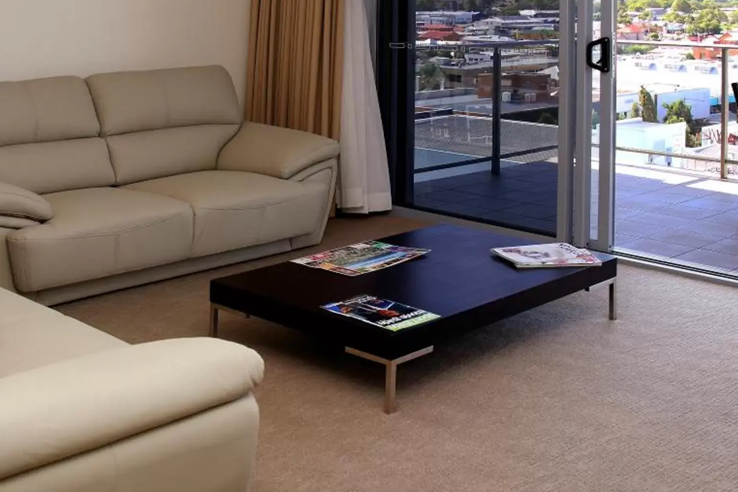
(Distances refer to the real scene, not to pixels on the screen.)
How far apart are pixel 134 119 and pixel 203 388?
11.3ft

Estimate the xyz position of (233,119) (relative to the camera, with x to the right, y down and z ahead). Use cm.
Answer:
(-71, -66, 608)

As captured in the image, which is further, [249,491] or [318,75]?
[318,75]

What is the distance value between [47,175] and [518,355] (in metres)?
2.31

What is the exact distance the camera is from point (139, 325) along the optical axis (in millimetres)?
4571

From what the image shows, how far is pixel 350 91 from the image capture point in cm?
632

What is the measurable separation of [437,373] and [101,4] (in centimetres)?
298

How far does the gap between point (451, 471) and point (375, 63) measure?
358 centimetres

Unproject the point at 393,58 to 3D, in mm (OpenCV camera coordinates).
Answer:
(133, -1036, 6483)

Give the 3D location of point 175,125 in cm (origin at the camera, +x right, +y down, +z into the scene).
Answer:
(-97, -61, 585)

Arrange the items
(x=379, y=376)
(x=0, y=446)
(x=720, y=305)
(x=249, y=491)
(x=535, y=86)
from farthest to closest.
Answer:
(x=535, y=86) → (x=720, y=305) → (x=379, y=376) → (x=249, y=491) → (x=0, y=446)

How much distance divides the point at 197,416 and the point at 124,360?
19 cm

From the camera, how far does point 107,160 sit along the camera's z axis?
5.46 metres

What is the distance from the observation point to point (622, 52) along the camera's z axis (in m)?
6.96

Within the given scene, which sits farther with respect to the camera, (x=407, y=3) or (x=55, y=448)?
(x=407, y=3)

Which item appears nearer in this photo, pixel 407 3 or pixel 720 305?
pixel 720 305

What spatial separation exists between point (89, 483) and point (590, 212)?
12.7 feet

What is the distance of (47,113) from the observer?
5322mm

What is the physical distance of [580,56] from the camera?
550 cm

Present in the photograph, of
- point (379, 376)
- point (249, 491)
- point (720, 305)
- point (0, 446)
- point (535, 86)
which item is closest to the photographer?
point (0, 446)

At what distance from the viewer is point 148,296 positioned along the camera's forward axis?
16.3 feet

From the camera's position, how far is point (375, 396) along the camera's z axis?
3855 millimetres

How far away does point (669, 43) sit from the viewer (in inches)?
296
